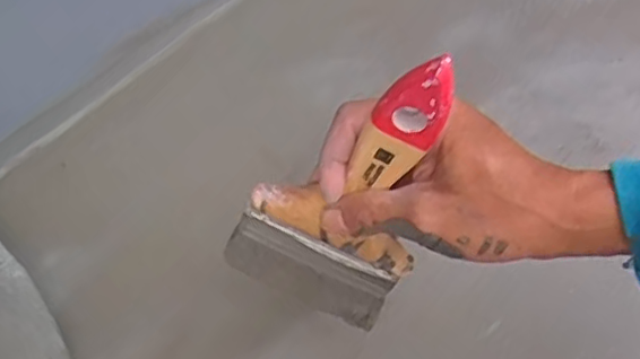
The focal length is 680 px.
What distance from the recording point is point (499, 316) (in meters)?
0.512

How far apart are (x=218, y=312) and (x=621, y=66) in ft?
1.556

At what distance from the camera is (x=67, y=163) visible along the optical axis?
0.595 m

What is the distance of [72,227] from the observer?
0.546 m

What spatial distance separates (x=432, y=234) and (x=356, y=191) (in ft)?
0.163

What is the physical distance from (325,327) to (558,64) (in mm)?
370

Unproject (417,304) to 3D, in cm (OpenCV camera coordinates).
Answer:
(7.5, 9.6, 51.9)

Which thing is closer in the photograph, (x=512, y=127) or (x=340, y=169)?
(x=340, y=169)

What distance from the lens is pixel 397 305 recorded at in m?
0.518

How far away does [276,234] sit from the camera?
15.68 inches

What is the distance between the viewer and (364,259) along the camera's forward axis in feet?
1.286

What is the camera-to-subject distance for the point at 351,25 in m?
0.773

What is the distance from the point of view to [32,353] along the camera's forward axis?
45.1 centimetres

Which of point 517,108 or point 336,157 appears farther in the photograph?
point 517,108

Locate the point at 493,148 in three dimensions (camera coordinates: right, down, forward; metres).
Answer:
(0.079, -0.014, 0.307)

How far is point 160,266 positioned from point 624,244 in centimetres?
34.5

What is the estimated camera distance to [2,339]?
45.9 centimetres

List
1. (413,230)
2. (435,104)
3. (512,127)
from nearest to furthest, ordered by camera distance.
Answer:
1. (435,104)
2. (413,230)
3. (512,127)

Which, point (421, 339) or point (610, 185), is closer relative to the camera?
point (610, 185)

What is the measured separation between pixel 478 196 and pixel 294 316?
0.241 meters

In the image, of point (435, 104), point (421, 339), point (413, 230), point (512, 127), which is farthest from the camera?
point (512, 127)

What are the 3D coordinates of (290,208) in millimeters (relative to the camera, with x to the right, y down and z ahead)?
(-17, 16, 379)

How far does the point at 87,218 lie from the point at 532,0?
20.67 inches
